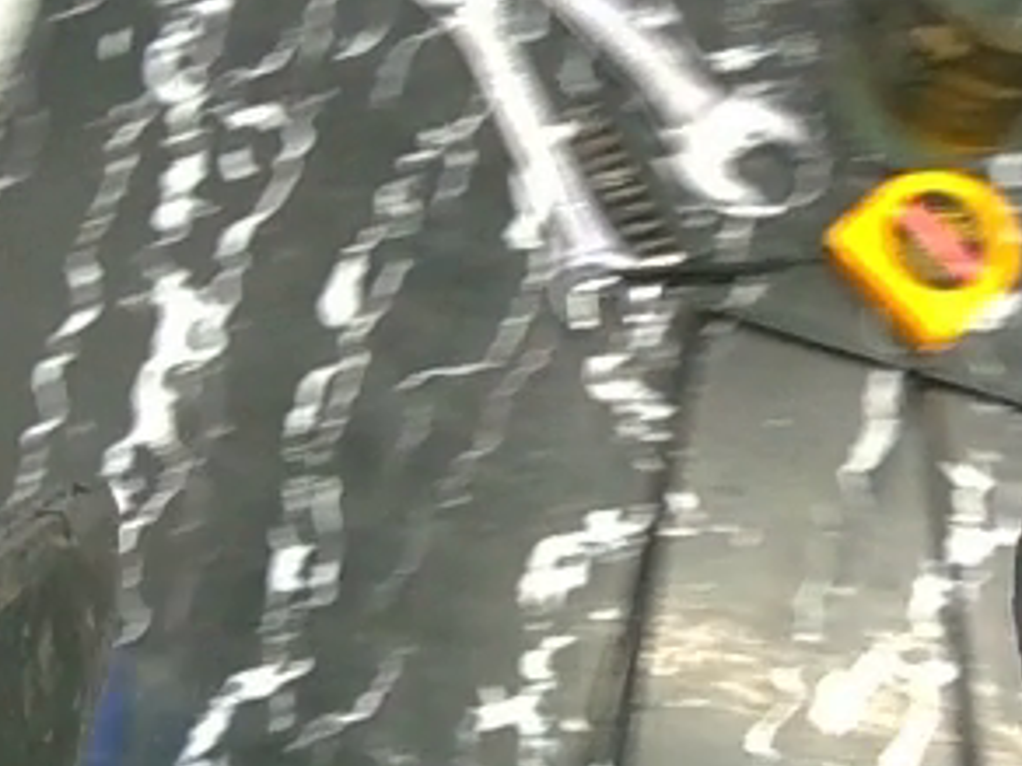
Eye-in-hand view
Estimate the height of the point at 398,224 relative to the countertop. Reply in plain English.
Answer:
Its height is 0 cm.
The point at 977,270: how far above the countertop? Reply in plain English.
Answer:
It's 2 cm up.
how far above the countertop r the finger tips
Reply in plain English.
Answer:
I'd estimate 38 cm.
